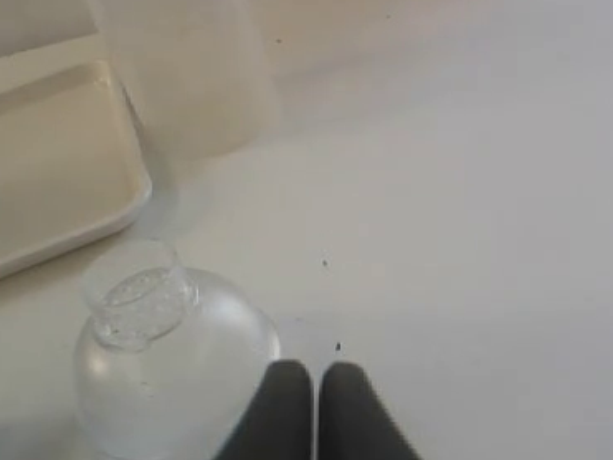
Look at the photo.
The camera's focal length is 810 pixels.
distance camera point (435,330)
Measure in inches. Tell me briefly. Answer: Measured from the camera, point (435,330) is 13.9 inches away.
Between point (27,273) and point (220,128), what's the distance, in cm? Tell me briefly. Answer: The vector from point (27,273) to point (220,128) has a length of 14.3 centimetres.
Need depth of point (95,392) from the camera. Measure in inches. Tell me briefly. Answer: Point (95,392) appears at a camera distance of 12.4 inches.
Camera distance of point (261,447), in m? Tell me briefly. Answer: Relative to the camera, point (261,447) sits at a depth of 0.091 metres.
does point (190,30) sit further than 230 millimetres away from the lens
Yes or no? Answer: yes
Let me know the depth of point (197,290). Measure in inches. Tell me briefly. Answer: Point (197,290) lies at roughly 12.7 inches from the camera.
